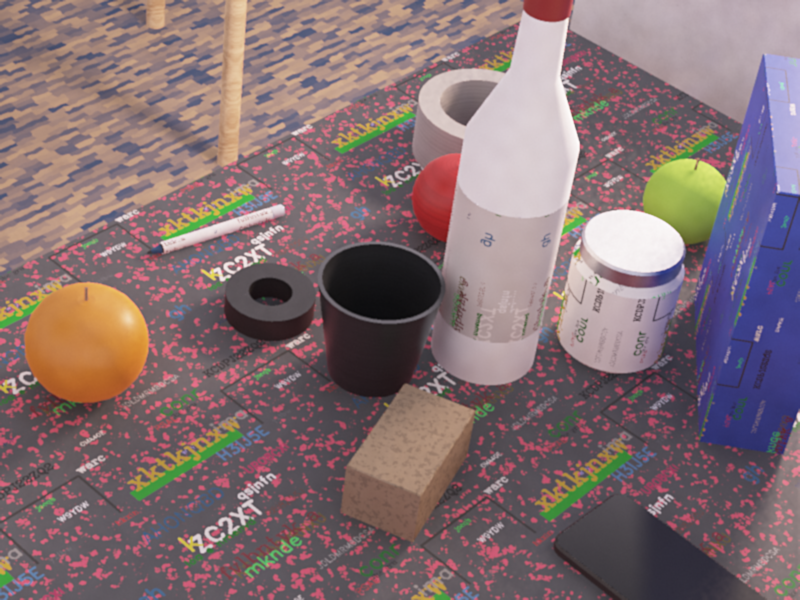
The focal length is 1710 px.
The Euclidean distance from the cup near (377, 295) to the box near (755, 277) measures one foot.
